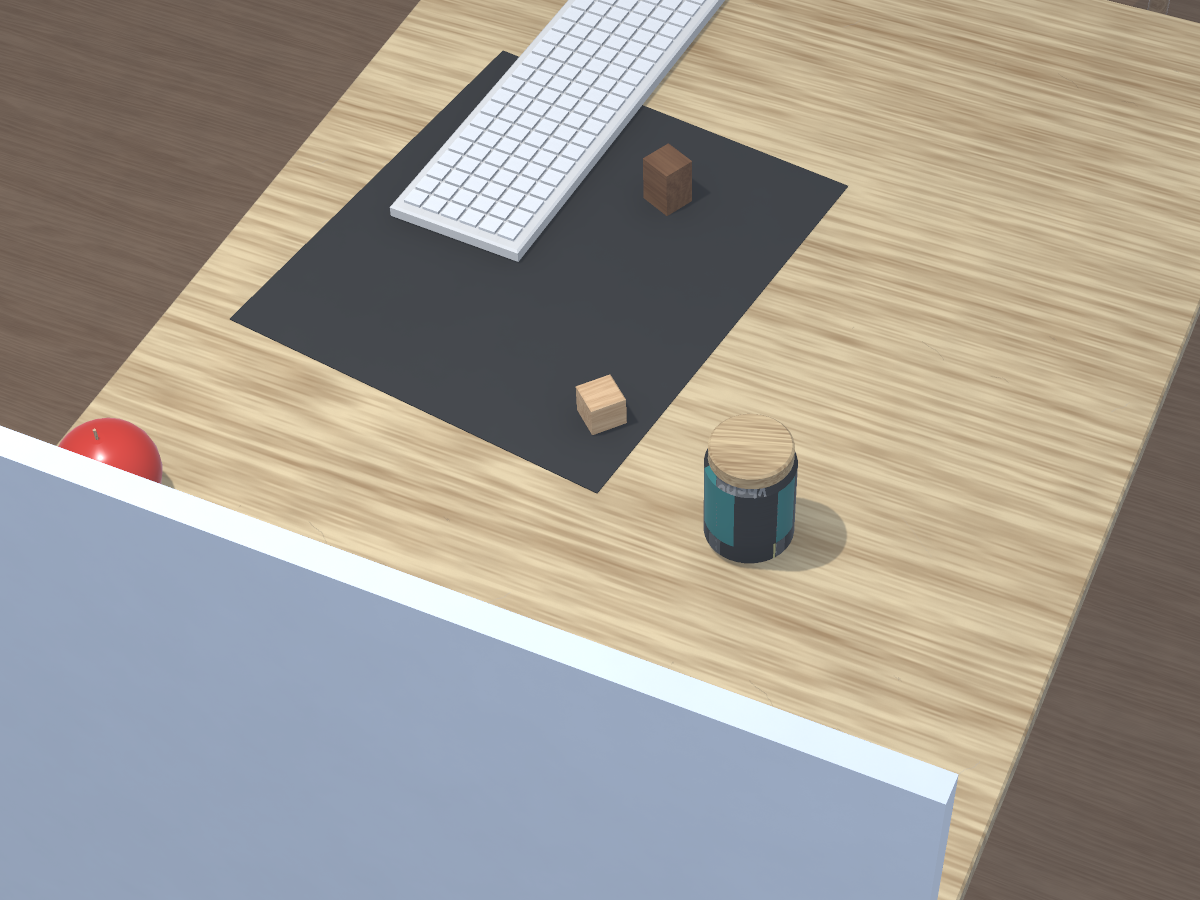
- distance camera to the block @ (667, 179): 6.2 feet
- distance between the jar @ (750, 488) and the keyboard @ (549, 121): 1.7 feet
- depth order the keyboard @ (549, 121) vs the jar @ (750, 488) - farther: The keyboard
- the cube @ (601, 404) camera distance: 5.7 feet
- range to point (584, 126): 6.5 feet
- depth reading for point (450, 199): 6.3 feet
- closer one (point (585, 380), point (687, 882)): Point (687, 882)
